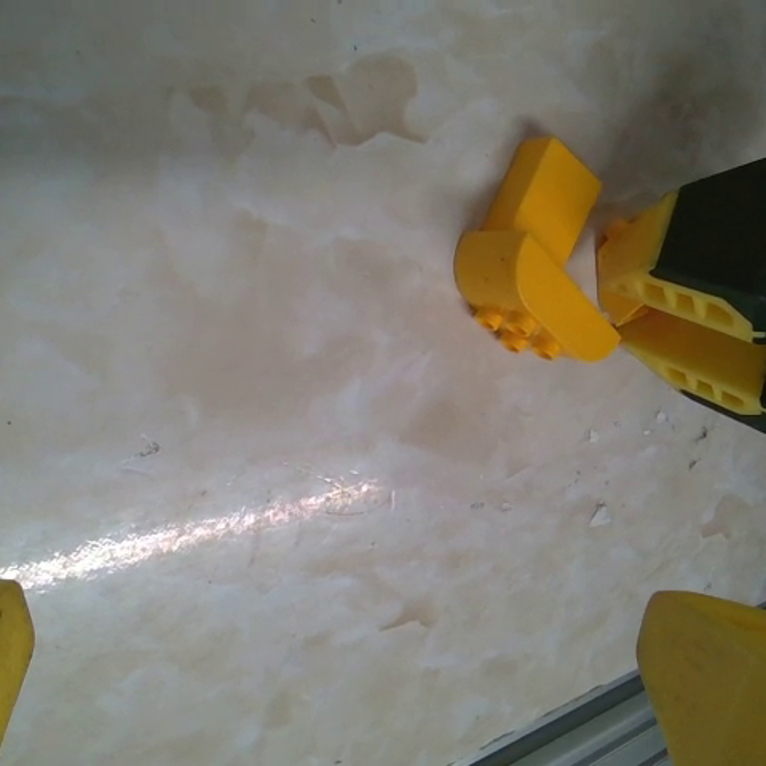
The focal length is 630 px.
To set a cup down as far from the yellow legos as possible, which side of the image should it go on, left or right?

Left.

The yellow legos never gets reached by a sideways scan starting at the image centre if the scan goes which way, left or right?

Left.

